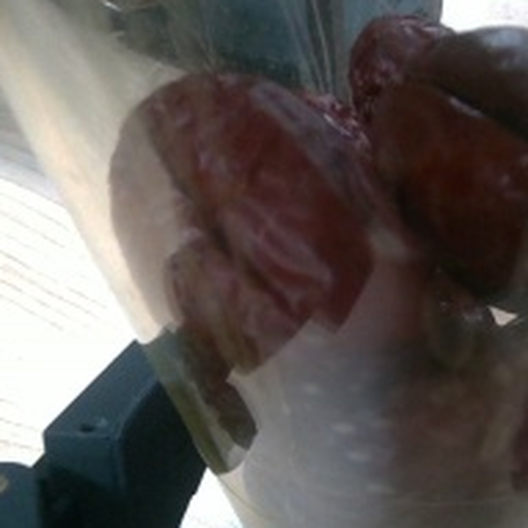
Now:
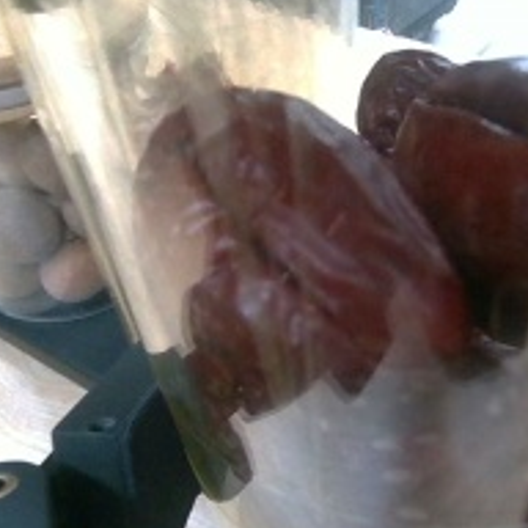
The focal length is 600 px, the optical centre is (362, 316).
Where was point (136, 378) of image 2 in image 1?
on the gripper
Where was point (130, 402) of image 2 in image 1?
on the gripper
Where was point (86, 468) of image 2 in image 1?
on the gripper
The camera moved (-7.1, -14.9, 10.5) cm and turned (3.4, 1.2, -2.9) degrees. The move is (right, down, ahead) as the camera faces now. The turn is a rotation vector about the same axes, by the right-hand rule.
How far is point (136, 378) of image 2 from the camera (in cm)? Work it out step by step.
In image 1: it moves with the camera, so can't triangulate
Depth by eye ~ 8.2 cm
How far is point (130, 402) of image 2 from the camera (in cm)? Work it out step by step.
In image 1: it moves with the camera, so can't triangulate
Depth by eye ~ 7.5 cm
